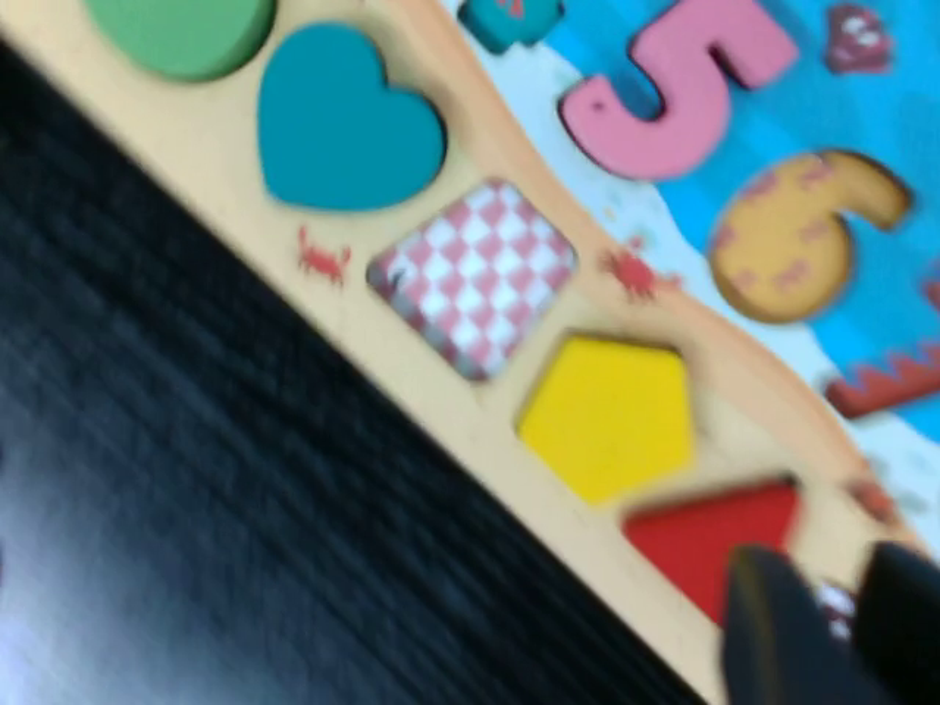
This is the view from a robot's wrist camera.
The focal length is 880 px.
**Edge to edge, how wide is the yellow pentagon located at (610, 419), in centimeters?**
3.6

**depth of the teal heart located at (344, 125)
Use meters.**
0.175

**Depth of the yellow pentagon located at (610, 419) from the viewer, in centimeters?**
18.7

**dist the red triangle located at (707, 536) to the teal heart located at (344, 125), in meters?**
0.115

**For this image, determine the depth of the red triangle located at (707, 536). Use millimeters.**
192

